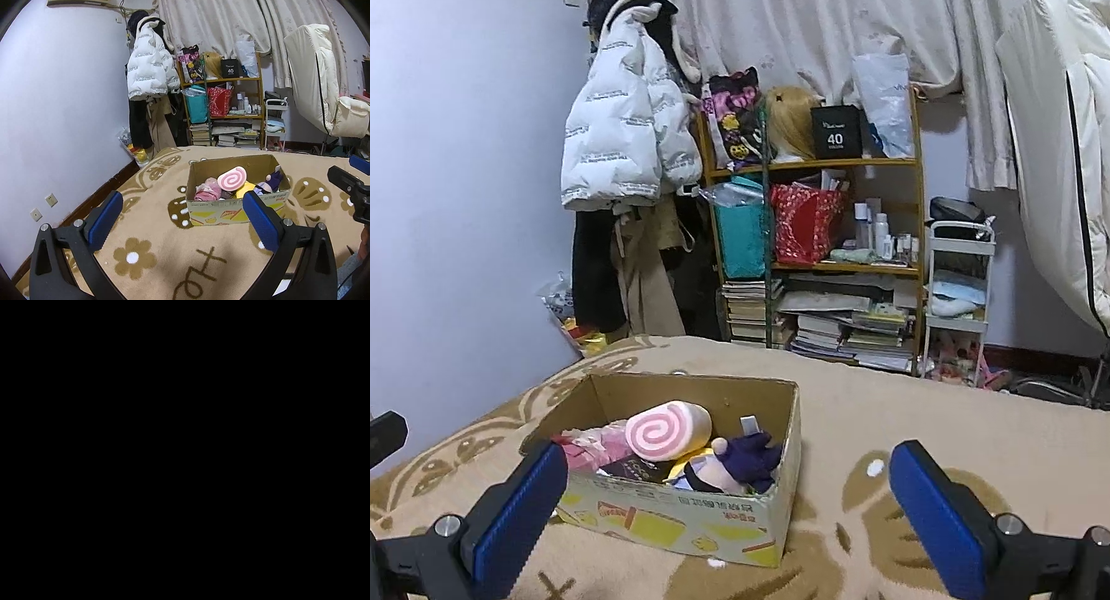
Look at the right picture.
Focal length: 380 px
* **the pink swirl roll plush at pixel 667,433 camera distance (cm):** 34.7
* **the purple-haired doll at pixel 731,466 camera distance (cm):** 28.3
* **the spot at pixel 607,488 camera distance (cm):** 27.2
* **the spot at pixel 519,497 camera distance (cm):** 7.0
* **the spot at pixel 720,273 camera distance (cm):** 132.5
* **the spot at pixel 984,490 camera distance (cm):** 30.5
